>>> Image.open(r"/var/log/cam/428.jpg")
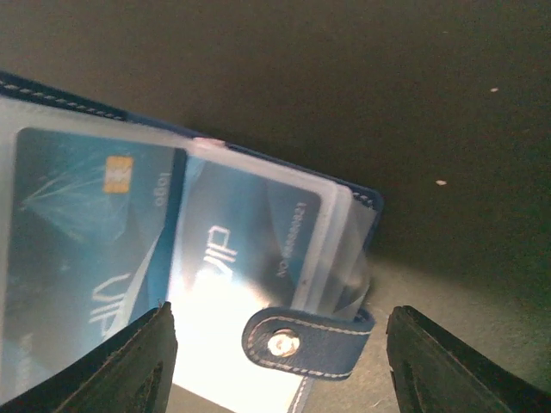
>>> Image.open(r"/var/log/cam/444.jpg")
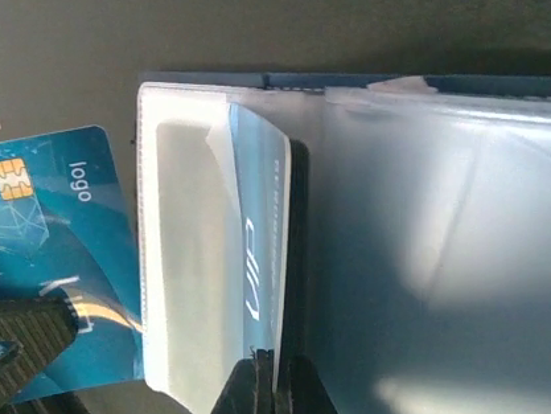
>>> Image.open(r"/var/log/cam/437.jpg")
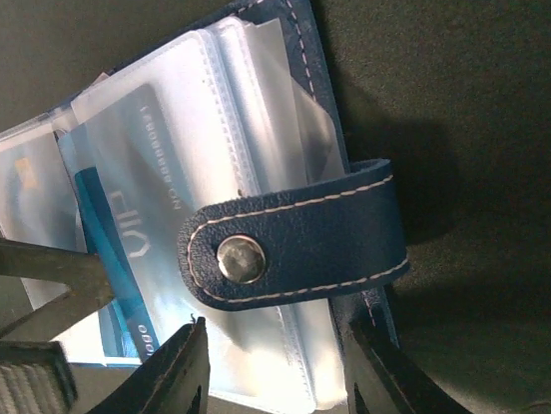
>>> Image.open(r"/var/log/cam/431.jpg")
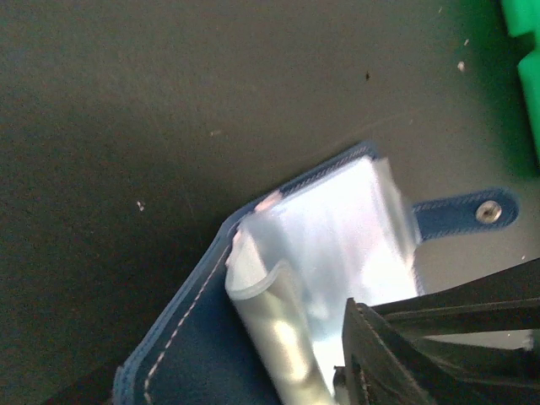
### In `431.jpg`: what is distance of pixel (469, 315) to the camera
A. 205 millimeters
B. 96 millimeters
B

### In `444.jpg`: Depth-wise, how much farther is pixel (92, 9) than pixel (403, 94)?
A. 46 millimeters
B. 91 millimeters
B

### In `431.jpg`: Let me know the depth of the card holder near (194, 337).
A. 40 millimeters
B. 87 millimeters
B

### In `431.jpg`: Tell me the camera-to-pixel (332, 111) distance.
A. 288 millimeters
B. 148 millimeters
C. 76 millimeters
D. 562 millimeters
B

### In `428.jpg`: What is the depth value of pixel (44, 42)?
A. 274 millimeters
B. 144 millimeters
B

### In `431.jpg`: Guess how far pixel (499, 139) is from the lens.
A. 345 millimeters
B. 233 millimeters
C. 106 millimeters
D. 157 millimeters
B

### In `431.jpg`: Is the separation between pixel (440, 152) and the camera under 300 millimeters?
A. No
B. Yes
B

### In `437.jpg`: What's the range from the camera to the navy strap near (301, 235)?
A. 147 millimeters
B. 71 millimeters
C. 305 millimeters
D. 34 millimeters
B

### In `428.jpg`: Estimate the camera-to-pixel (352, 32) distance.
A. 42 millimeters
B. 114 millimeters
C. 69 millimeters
B

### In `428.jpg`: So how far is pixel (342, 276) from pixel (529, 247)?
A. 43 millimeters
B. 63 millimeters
B

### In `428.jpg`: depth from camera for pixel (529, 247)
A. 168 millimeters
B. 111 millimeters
B

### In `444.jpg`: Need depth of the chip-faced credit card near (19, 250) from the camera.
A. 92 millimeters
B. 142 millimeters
B

